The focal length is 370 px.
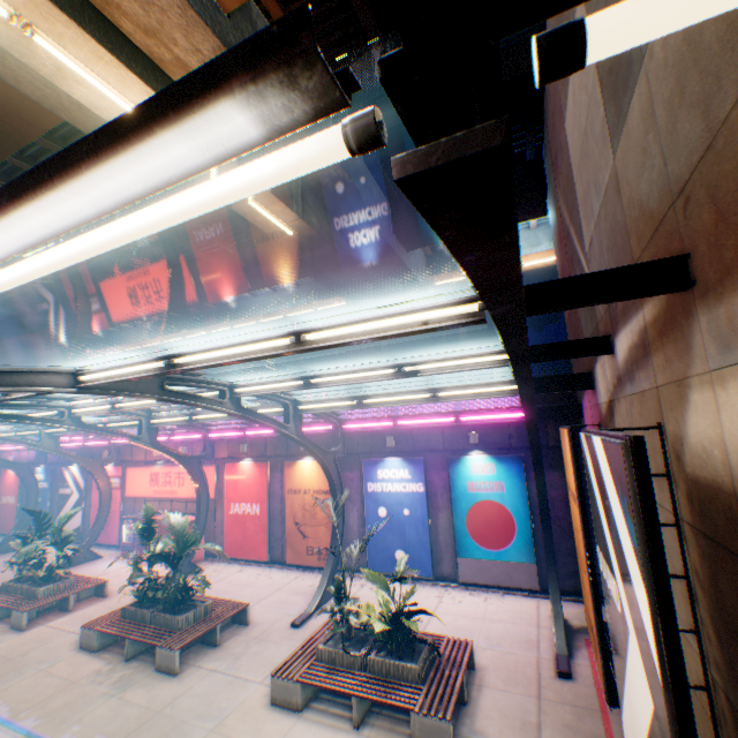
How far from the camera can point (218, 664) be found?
9484 millimetres

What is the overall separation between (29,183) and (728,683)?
6.10m

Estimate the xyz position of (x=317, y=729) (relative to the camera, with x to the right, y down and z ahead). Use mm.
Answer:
(-1004, 7050, 7219)

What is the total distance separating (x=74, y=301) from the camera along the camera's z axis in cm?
2452

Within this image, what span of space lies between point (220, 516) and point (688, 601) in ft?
60.1

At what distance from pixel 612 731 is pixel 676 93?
32.3ft

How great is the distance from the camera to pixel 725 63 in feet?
7.50

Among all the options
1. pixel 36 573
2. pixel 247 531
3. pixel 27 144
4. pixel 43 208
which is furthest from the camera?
pixel 247 531

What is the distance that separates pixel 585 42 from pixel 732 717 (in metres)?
5.58

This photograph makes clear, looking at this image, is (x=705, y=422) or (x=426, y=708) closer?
(x=705, y=422)

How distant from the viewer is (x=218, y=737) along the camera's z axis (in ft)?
23.5

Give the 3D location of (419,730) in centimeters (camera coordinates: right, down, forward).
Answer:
(91, 657, 671)

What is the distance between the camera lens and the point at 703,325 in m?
3.00

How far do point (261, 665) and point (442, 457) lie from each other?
839 cm

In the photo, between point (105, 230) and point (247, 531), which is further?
point (247, 531)

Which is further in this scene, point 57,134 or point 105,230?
point 57,134

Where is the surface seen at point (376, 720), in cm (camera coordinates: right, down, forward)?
(15, 701, 737)

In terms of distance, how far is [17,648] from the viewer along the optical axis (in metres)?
10.8

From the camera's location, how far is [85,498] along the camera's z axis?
22.5m

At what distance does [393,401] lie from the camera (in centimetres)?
1095

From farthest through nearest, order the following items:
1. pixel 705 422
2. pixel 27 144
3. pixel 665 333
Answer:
pixel 27 144 > pixel 665 333 > pixel 705 422

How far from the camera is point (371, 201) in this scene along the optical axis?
44.6 ft

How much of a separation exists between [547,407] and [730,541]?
30.8ft
